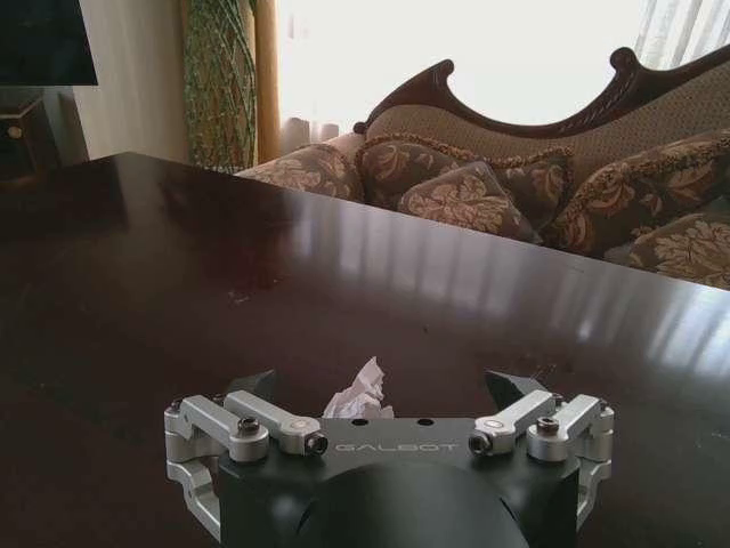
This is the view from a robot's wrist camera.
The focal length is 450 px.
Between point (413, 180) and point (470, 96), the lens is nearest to point (413, 180).
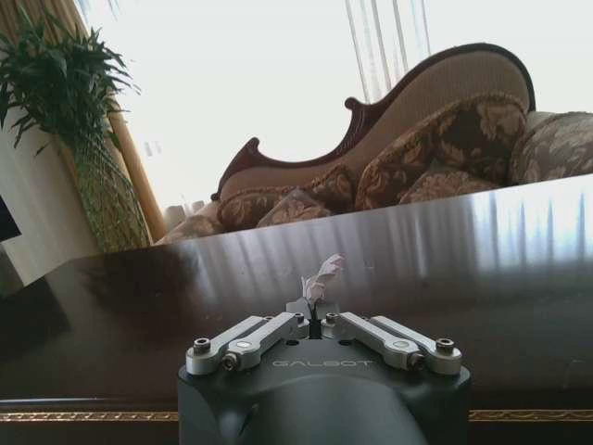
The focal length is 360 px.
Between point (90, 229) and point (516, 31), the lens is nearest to point (516, 31).
